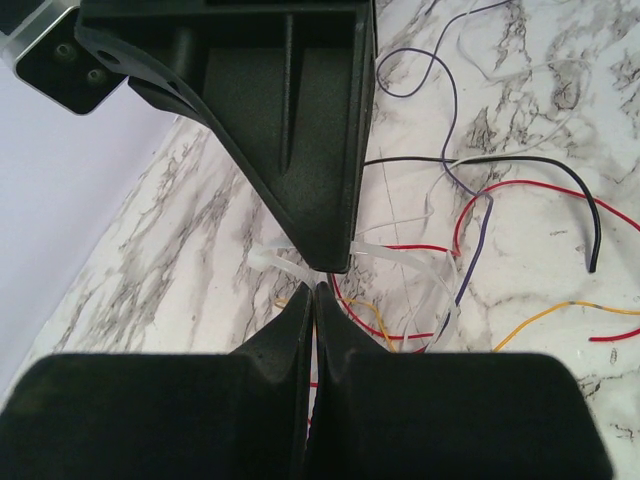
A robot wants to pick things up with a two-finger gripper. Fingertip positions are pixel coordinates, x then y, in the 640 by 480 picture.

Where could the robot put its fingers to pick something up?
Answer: [[564, 212], [617, 199]]

